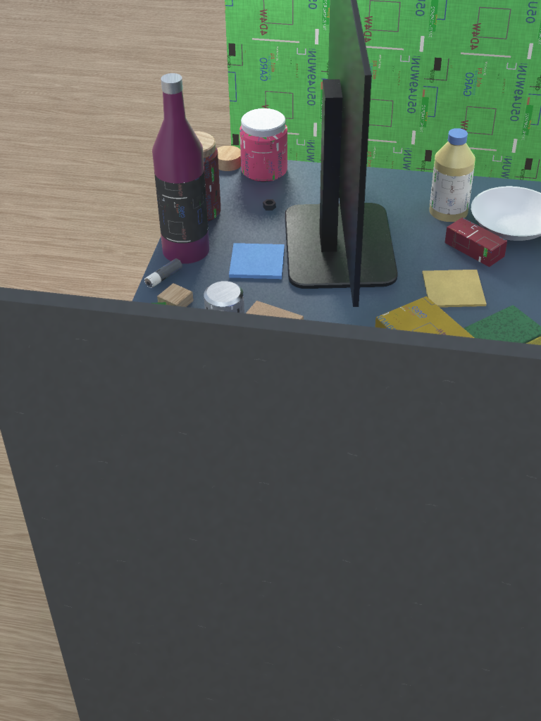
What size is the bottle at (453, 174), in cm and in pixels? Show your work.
True span ≈ 15.5 cm
Opposite edges: (448, 221), (458, 128)
Span in pixels = √((458 - 448)² + (221 - 128)²) = 94 px
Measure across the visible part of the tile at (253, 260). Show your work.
True span ≈ 8.2 cm
Opposite edges: (231, 260), (283, 261)
Span in pixels = √((283 - 231)² + (261 - 260)²) = 52 px
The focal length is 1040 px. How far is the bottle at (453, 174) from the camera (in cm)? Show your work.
Depth = focal length · true span / span in pixels = 1040 · 15.5 / 94 = 171.5 cm
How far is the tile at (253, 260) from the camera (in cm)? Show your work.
Depth = focal length · true span / span in pixels = 1040 · 8.2 / 52 = 164.0 cm
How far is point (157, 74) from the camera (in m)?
3.414
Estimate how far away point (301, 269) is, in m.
1.618
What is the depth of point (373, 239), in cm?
167.3
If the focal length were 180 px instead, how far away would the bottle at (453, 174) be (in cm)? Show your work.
Depth = focal length · true span / span in pixels = 180 · 15.5 / 94 = 29.7 cm
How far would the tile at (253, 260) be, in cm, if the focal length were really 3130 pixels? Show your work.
Depth = focal length · true span / span in pixels = 3130 · 8.2 / 52 = 493.6 cm
